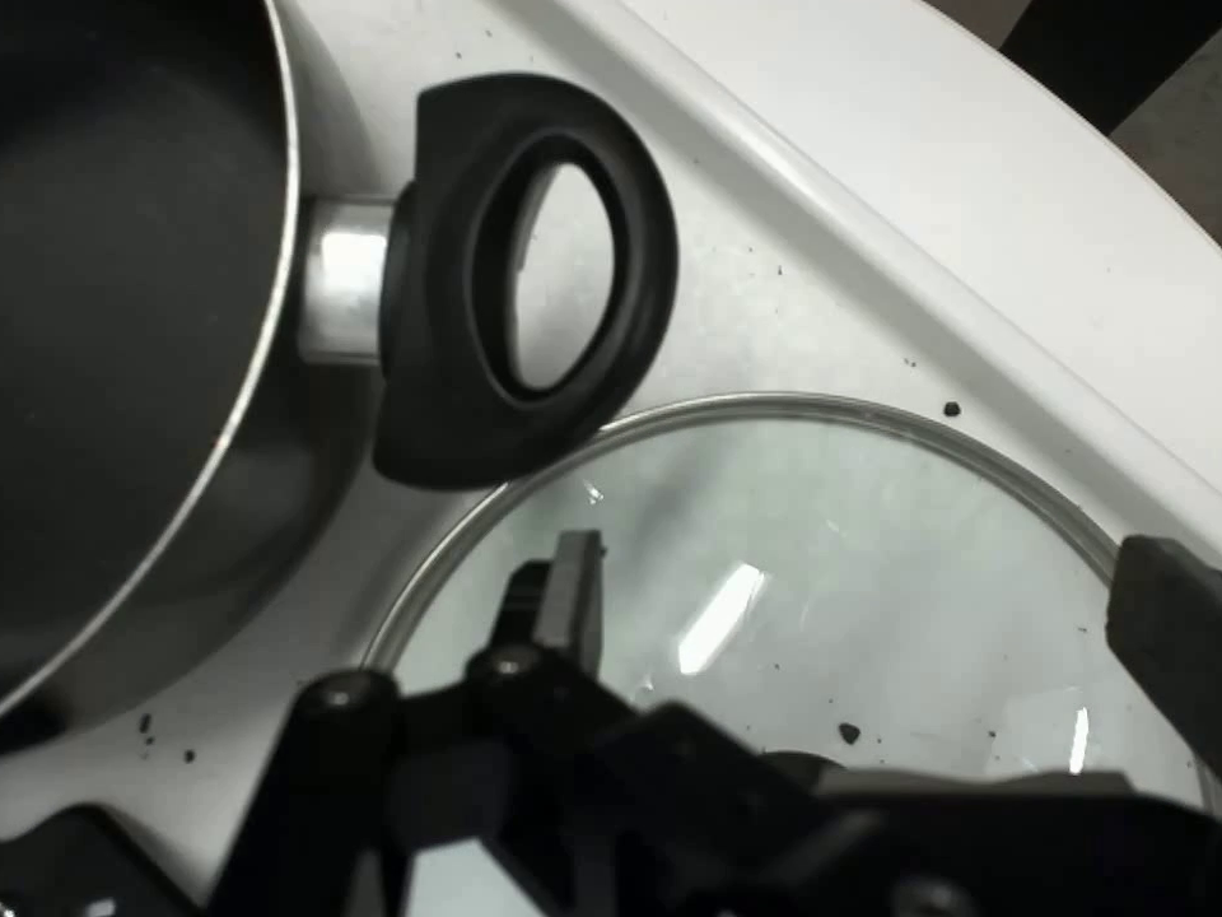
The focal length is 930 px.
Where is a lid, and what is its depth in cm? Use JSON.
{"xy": [828, 510], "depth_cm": 27.5}
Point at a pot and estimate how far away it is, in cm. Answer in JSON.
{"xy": [66, 317], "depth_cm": 29.4}
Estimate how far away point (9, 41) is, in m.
0.29
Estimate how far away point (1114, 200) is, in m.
0.28
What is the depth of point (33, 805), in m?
0.27
